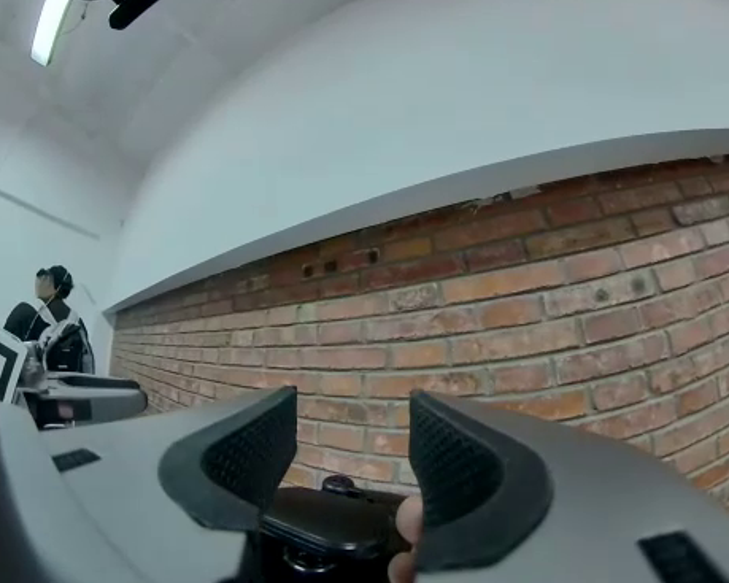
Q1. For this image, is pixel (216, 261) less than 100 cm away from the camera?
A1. Yes

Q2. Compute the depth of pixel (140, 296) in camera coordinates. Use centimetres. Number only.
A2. 100.9

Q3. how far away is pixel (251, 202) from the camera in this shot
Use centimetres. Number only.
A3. 61.0

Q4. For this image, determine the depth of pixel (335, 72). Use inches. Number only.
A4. 24.8

